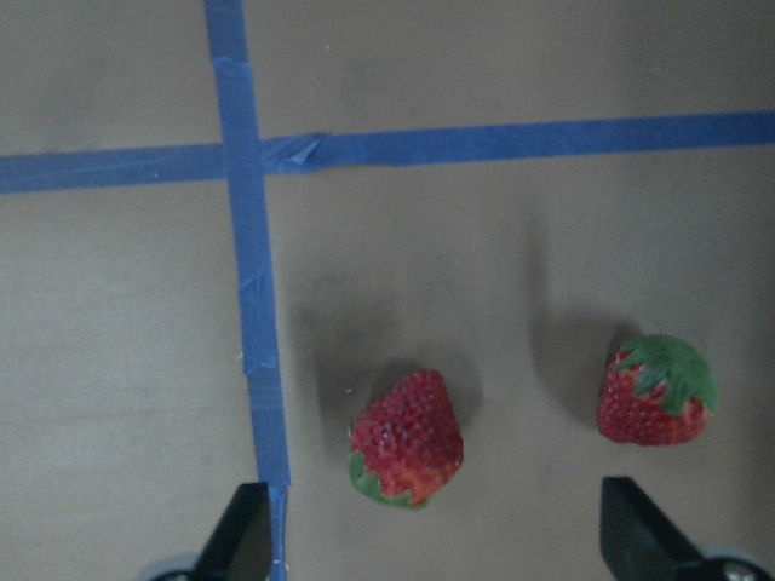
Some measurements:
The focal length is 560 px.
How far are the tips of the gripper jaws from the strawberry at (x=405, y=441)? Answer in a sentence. Measured from the fingertips, the strawberry at (x=405, y=441) is 0.021 m away.
